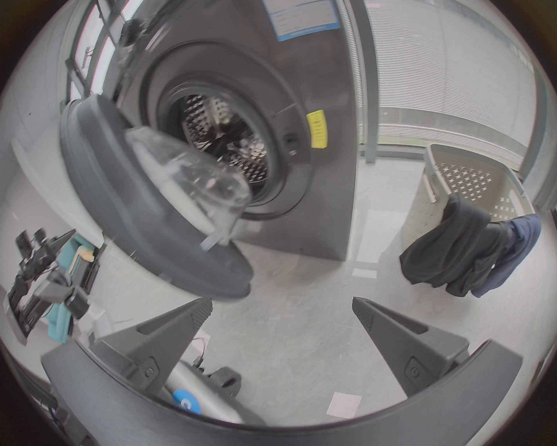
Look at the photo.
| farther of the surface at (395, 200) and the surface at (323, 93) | The surface at (395, 200). |
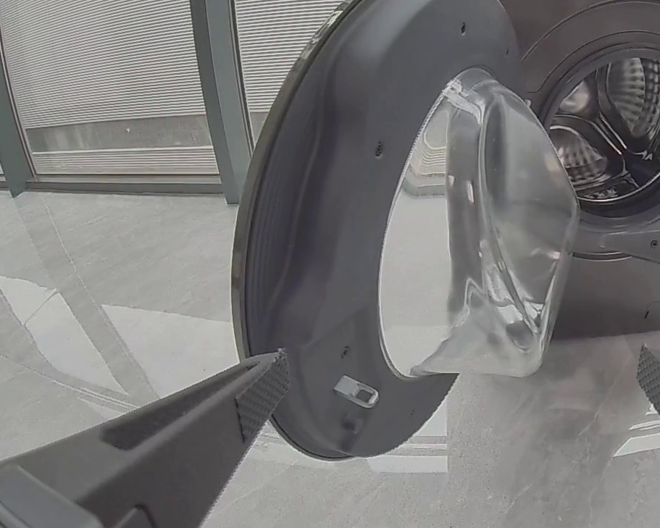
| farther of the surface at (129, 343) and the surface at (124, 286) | The surface at (124, 286). |
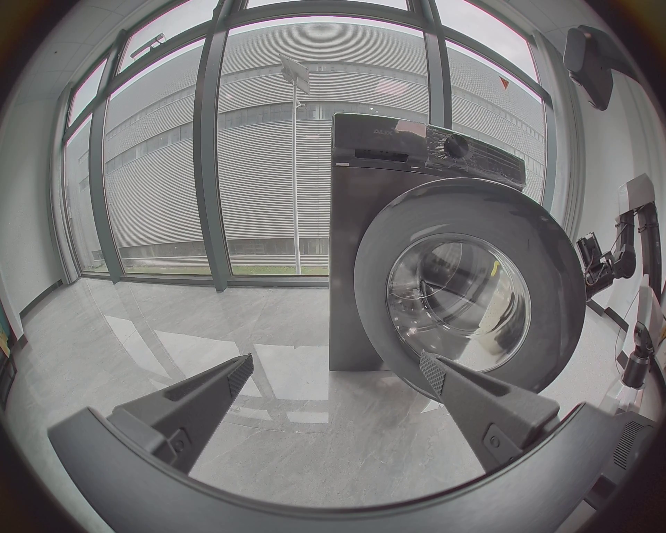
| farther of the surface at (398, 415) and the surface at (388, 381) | The surface at (388, 381). |
